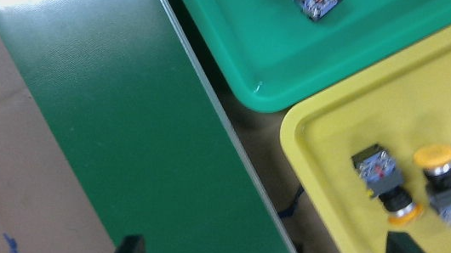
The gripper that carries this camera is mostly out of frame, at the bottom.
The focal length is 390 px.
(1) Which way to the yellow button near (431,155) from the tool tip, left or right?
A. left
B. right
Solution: B
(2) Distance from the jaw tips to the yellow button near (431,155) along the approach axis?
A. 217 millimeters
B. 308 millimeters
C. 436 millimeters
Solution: A
